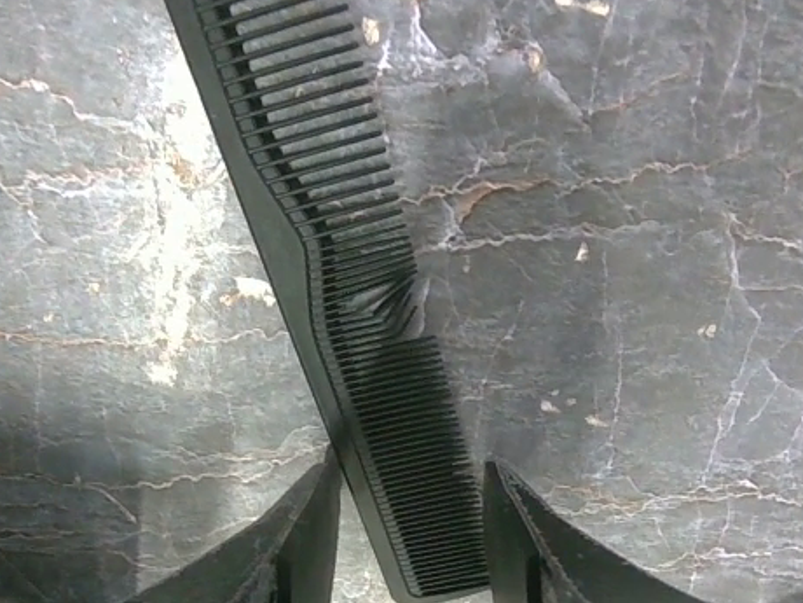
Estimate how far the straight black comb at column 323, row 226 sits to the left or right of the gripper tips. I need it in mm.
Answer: left by 16 millimetres
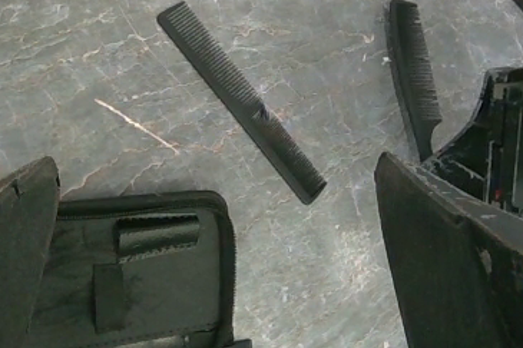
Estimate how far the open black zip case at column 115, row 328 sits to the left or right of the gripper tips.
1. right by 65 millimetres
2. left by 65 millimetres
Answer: 2
